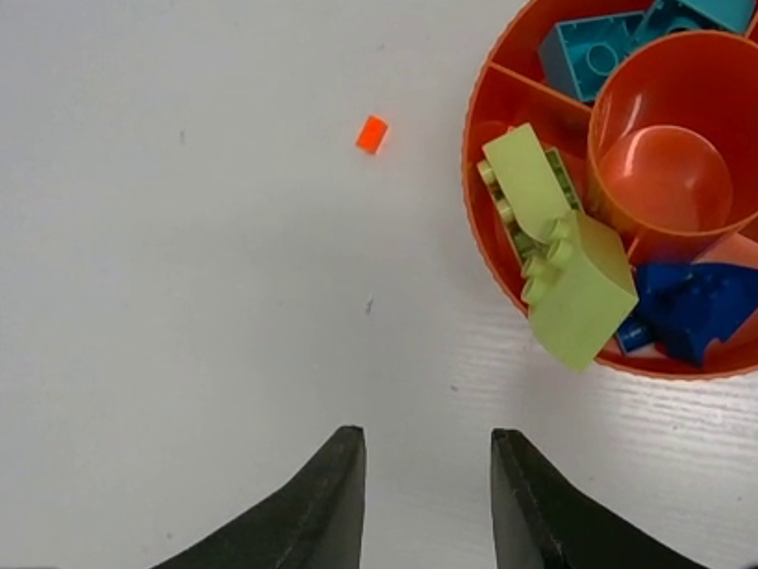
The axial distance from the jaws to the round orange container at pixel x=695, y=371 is 7.3 cm.
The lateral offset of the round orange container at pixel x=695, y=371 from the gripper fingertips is 9.2 cm to the right.
